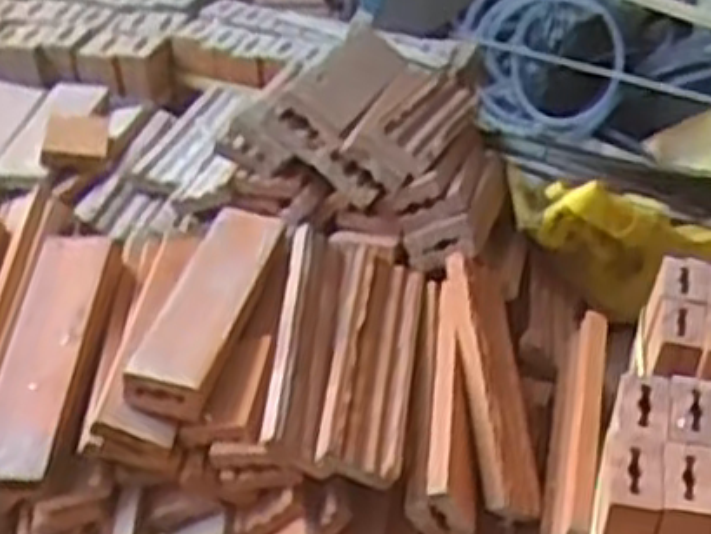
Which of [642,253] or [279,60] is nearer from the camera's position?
[642,253]

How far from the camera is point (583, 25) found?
1428 millimetres

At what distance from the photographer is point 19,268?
1033mm

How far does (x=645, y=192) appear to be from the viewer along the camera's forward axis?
116.2 cm

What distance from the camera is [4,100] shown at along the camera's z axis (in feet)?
4.295

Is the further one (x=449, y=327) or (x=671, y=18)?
(x=671, y=18)

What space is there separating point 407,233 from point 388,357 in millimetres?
133

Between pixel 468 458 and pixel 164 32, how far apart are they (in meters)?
0.682

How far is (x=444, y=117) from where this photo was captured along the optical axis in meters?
1.103

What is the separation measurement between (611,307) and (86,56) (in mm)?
654

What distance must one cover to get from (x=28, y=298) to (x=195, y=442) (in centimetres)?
20.3

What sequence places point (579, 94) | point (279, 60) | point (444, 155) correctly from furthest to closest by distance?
point (579, 94)
point (279, 60)
point (444, 155)

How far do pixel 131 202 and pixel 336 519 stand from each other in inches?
15.82

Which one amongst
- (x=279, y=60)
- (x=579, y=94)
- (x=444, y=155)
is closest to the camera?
(x=444, y=155)

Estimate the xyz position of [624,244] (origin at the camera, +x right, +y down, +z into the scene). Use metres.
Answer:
(0.264, -0.022, 1.129)

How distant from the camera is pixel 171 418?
90.6 cm

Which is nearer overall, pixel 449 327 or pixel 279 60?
pixel 449 327

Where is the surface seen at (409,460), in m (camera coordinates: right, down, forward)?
(0.044, 0.155, 0.940)

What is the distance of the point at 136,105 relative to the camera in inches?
52.61

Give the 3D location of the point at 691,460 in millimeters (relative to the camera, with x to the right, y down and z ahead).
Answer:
(235, 136, 803)

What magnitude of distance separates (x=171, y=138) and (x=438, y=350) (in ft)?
1.466

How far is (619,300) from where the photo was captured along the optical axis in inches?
47.62

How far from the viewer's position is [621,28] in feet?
4.825
